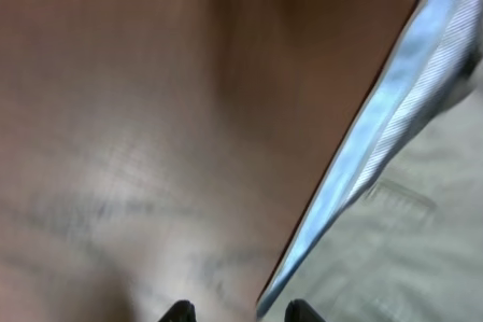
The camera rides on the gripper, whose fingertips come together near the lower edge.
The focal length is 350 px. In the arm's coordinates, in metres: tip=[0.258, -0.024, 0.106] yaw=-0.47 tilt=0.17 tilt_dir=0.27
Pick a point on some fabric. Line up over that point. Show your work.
Fabric: pixel (438, 275)
Going straight down, the gripper lands at: (214, 185)
Gap right in the picture ≈ 0.157 m
Gap up in the picture ≈ -0.071 m
Picture right, in the arm's axes = (cos(yaw), sin(yaw)) = (cos(-0.47), sin(-0.47)) = (0.892, -0.453)
Picture up, in the arm's axes = (-sin(yaw), cos(yaw)) = (0.453, 0.892)
Move = gap right · picture right + gap up · picture up = 0.157 · (0.892, -0.453) + (-0.071) · (0.453, 0.892) = (0.108, -0.134) m
New position = tip + move = (0.258, -0.024) + (0.108, -0.134) = (0.366, -0.158) m
Distance to move = √(0.108² + (-0.134)²) = 0.172 m
Lined up to begin with (within 0.02 m)? 0.172 ≥ 0.02, so no
